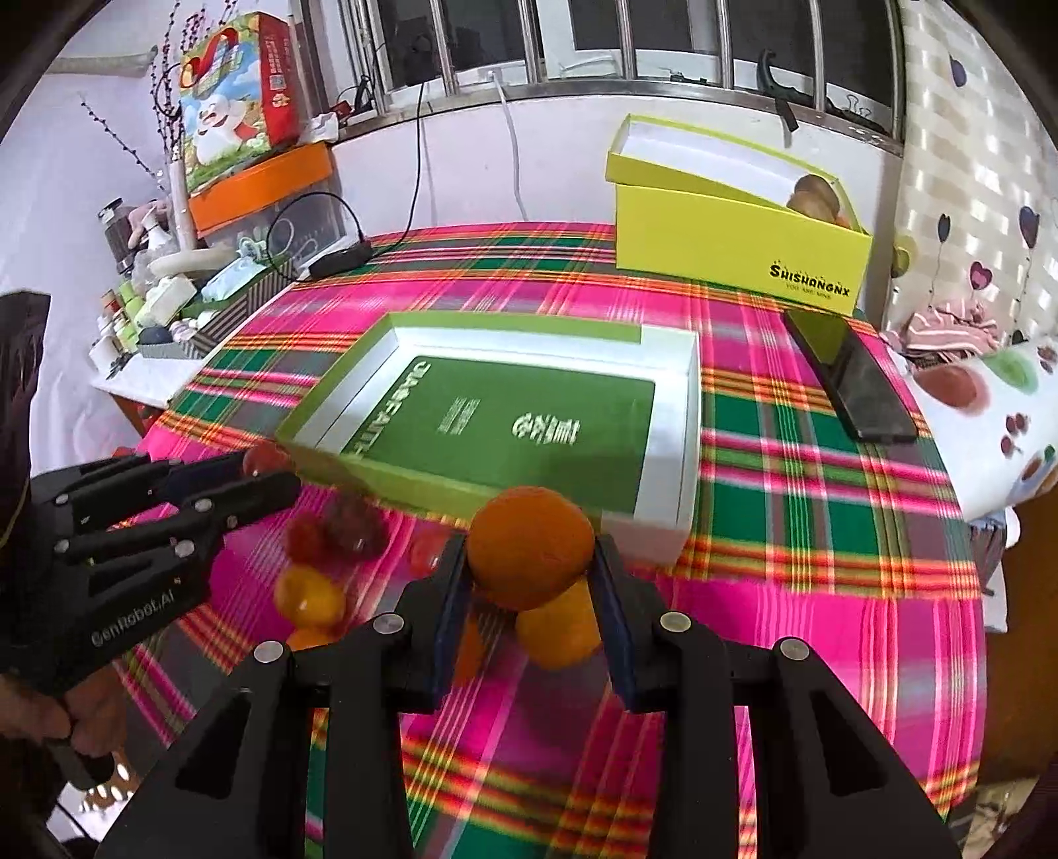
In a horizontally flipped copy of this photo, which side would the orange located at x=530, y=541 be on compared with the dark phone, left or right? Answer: right
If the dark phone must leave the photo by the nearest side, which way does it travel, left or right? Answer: right
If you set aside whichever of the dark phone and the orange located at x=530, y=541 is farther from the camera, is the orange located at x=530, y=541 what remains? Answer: yes
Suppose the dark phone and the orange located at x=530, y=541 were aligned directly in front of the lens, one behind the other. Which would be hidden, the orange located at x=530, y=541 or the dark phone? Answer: the dark phone
